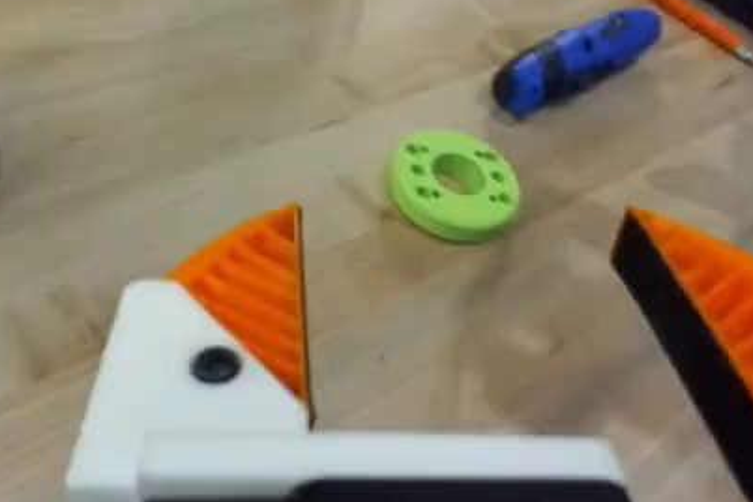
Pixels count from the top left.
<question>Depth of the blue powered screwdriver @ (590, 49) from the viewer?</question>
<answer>Estimated at 56.0 centimeters.</answer>
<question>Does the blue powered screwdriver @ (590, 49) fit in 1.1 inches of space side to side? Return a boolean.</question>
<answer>false</answer>
